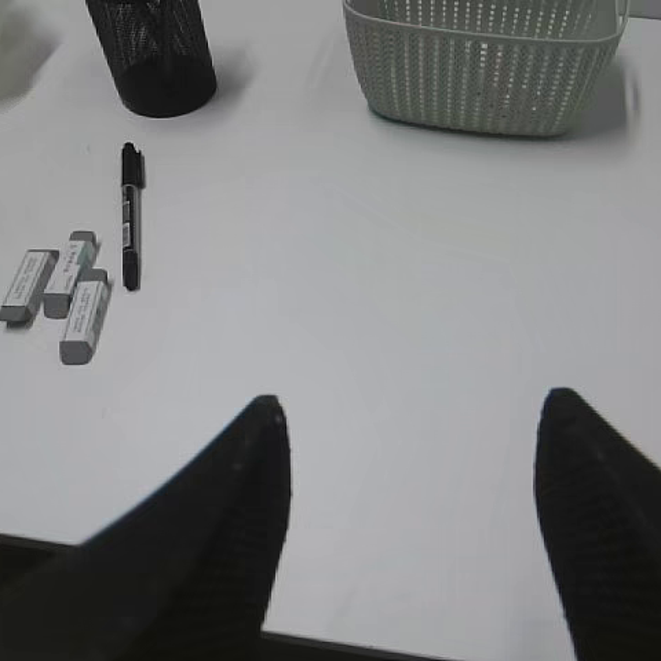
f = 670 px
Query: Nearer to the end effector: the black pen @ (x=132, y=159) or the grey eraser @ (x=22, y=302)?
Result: the grey eraser
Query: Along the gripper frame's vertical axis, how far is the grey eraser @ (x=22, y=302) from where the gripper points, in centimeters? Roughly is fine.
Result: 9 centimetres down
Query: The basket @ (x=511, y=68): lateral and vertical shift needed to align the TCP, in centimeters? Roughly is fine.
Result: 7 centimetres to the right and 3 centimetres up
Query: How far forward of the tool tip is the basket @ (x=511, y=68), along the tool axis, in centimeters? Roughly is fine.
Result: about 41 centimetres
